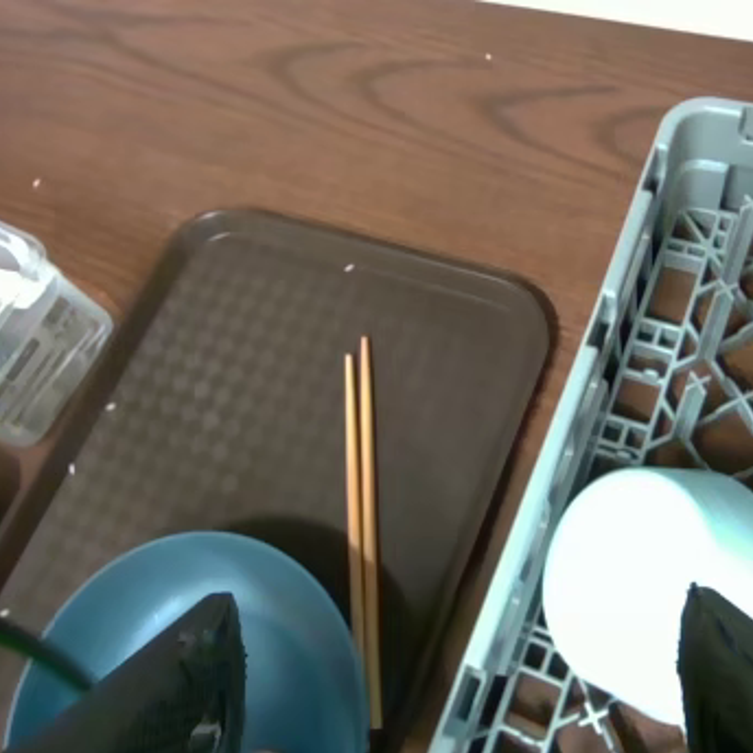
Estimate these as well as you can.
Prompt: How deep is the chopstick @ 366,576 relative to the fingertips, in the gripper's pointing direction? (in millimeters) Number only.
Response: 266

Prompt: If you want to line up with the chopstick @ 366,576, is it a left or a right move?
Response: left

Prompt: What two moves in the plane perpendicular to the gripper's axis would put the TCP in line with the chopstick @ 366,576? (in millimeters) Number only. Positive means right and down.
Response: (-62, 205)

